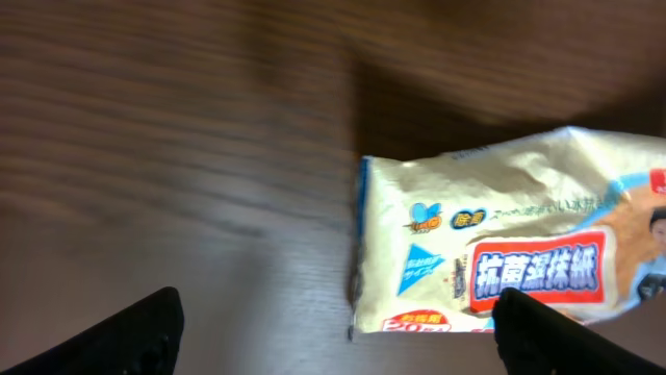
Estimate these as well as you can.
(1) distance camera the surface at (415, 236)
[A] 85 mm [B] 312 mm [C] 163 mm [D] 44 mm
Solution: C
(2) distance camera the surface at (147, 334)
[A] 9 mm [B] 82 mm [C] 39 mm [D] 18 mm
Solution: B
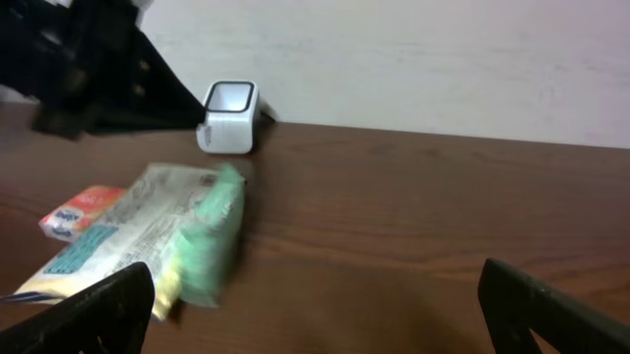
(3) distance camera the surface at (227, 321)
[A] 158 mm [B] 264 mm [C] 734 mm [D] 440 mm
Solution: B
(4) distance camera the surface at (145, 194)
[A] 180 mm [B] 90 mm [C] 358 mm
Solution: C
